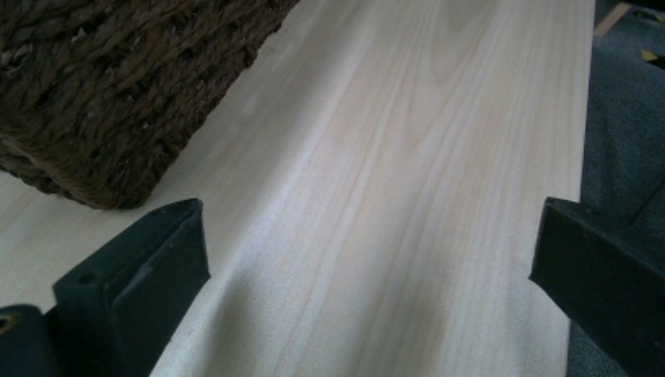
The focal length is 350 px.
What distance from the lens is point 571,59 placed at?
0.18 metres

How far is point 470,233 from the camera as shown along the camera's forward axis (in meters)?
0.13

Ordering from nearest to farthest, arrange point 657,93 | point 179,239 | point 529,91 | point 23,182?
point 179,239 < point 23,182 < point 529,91 < point 657,93

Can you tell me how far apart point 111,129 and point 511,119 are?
6.25 inches

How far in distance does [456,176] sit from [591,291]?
0.07 metres

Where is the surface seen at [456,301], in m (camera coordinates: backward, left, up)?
(-0.121, -0.043, -0.039)

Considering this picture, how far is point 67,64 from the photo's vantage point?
87 millimetres

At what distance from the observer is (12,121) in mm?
80

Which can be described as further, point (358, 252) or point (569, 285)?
point (358, 252)

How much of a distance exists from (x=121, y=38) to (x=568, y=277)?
130mm

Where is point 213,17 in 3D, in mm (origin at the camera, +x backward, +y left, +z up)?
(-129, 43, 63)

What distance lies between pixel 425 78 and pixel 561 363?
0.413 feet

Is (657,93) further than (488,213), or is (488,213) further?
(657,93)

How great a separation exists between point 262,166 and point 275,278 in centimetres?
4.4

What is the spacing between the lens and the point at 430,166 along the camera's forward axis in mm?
145

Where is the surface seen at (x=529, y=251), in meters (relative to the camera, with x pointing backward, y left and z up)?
(-0.132, -0.074, -0.024)

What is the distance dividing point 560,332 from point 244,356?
4.15 inches

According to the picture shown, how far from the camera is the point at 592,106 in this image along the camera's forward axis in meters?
0.28

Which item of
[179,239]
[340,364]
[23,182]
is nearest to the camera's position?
[179,239]

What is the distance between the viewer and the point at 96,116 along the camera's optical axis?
10.0 cm

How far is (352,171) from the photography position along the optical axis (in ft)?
0.46

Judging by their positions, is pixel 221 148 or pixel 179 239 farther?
pixel 221 148

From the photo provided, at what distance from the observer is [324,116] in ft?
0.50
